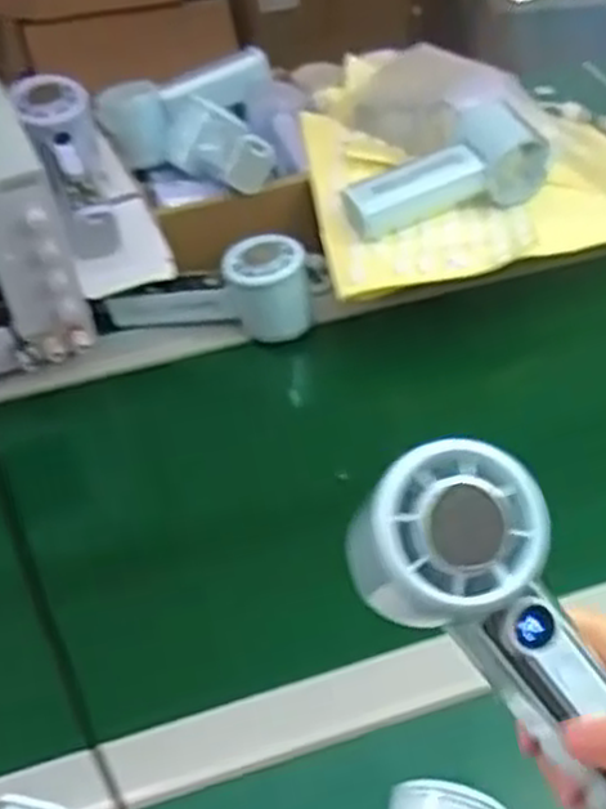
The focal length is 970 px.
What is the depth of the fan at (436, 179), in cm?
72.3
